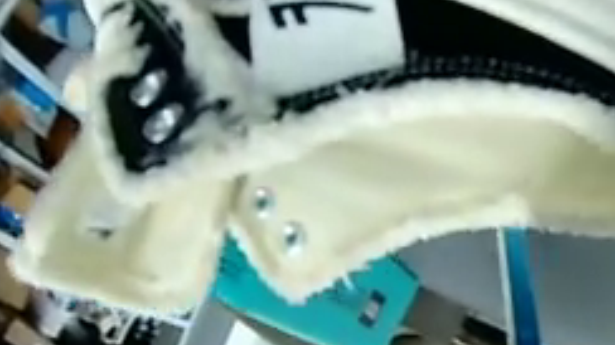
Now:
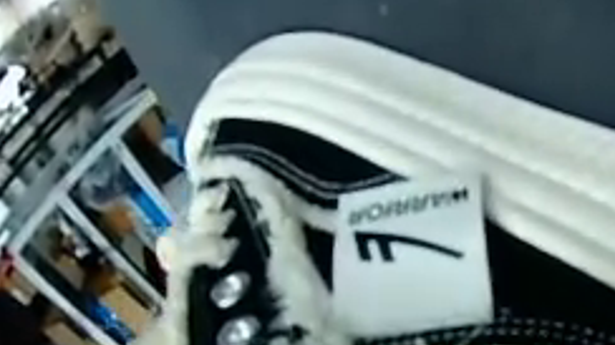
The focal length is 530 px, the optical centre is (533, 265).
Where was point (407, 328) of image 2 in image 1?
[326, 80]
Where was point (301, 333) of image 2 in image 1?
[225, 104]
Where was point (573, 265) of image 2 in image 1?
[477, 8]
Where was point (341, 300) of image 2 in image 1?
[261, 67]
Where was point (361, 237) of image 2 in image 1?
[276, 9]
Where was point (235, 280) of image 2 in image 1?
[153, 79]
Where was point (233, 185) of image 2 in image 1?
[138, 2]
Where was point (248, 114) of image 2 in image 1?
out of view
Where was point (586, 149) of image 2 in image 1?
out of view
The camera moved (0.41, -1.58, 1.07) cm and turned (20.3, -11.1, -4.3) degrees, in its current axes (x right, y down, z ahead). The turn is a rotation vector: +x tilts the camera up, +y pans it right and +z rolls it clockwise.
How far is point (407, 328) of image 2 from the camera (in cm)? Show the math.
Same point in image 1: (326, 80)
Lens distortion: too large to triangulate
Depth by eye ≈ 10.4 cm
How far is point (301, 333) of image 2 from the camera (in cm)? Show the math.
Same point in image 1: (225, 104)
Lens distortion: too large to triangulate
Depth by eye ≈ 10.4 cm
